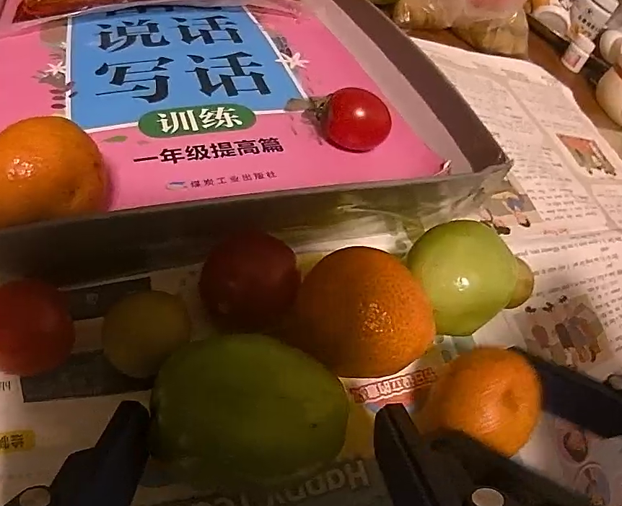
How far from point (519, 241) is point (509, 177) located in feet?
0.17

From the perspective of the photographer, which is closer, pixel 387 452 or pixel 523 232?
pixel 387 452

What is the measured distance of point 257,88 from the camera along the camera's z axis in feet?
0.68

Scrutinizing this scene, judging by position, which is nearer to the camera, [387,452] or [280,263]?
[387,452]

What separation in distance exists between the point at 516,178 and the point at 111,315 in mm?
233

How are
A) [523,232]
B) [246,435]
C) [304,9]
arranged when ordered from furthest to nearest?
1. [304,9]
2. [523,232]
3. [246,435]

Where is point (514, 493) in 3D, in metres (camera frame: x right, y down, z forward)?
(0.057, 0.062, 0.098)

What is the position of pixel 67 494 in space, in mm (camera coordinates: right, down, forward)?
(-46, 45, 66)

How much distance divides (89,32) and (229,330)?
19.5cm

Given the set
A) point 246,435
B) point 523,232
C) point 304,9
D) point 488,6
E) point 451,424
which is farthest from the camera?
point 488,6

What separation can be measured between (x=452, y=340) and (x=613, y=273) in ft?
0.49

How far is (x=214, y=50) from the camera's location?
8.65 inches

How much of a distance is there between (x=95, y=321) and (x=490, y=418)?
0.13 meters

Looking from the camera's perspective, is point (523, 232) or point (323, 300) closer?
point (323, 300)

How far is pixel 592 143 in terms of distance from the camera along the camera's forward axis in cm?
33.1

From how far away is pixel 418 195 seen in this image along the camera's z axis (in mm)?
161

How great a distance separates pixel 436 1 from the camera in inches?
12.74

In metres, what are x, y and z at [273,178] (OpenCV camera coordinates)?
(-0.014, -0.029, 0.173)

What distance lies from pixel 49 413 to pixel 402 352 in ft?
0.35

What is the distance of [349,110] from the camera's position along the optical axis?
0.590 ft

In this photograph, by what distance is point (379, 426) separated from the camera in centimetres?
10.7

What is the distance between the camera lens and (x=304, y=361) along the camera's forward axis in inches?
4.30

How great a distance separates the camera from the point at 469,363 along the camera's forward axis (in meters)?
0.13
